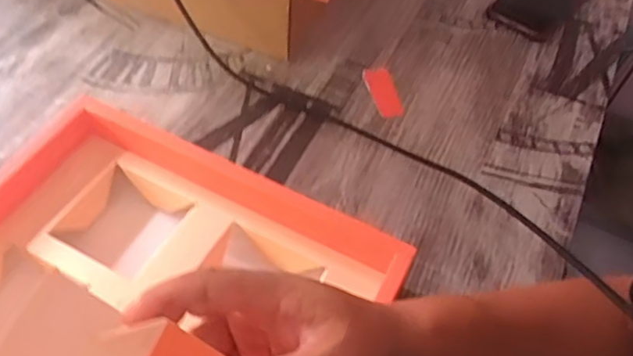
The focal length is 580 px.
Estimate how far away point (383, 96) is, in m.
0.608
